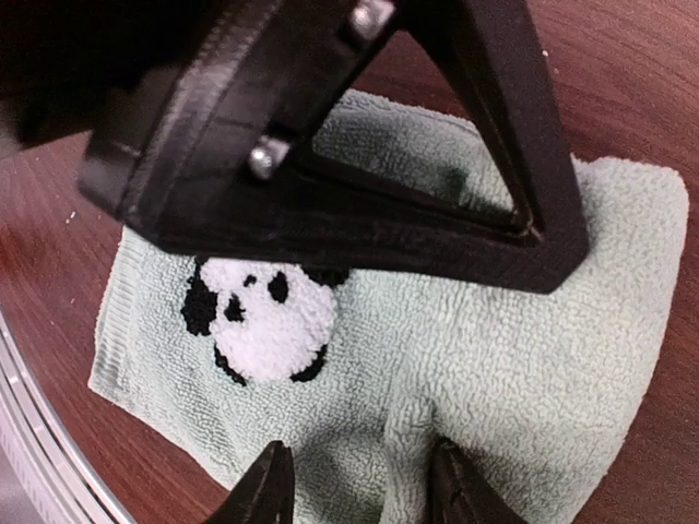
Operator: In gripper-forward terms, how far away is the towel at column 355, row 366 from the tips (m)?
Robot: 0.015 metres
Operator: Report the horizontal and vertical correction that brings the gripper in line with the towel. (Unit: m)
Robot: left: 0.002 metres, up: 0.021 metres
